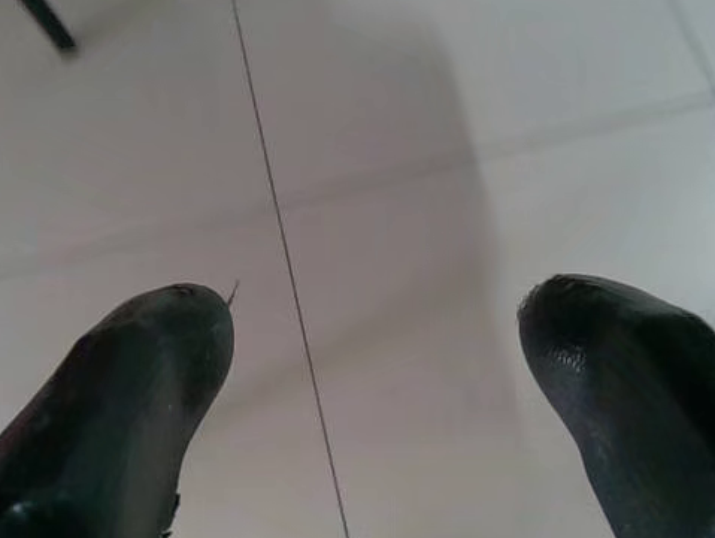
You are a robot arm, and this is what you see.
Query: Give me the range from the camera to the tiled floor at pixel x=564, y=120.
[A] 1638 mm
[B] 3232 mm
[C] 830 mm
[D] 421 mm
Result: C
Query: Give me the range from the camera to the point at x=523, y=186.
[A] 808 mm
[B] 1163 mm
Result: A
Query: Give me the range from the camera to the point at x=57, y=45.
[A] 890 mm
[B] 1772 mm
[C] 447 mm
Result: A
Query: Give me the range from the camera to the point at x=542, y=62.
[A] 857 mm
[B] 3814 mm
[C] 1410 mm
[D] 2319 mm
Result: A
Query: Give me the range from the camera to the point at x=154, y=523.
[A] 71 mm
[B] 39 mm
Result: A
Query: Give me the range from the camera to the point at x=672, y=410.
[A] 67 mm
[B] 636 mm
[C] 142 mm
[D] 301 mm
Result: A
